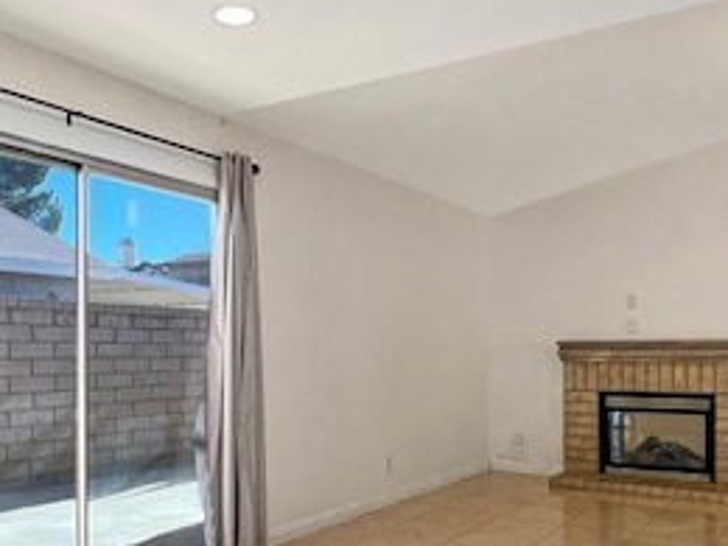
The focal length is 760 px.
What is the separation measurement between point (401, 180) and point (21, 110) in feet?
9.87

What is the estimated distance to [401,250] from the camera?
5.73m

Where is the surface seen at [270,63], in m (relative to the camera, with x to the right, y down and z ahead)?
(-0.41, -0.90, 3.38)

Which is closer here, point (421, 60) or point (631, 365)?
point (421, 60)

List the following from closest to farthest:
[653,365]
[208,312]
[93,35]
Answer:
1. [93,35]
2. [208,312]
3. [653,365]

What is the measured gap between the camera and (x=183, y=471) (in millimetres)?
4059

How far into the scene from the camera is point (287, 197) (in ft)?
15.3

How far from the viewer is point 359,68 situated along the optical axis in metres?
3.46

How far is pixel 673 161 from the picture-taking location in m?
6.13

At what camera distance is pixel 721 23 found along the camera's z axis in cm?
362

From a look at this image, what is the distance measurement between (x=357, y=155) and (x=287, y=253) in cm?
86

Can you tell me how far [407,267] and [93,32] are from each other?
3.19 metres

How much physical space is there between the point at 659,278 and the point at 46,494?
4790 millimetres

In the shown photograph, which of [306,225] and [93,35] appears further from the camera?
[306,225]

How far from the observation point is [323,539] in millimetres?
4508

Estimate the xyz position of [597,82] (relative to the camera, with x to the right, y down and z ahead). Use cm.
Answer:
(125, -100, 418)

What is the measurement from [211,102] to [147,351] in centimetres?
131

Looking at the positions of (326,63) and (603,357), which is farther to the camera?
(603,357)

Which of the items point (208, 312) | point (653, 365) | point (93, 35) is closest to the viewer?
point (93, 35)

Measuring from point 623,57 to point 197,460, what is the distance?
301 cm

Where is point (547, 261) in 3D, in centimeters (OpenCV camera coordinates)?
(159, -7, 666)

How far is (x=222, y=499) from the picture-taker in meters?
3.90

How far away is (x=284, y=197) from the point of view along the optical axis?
463 centimetres
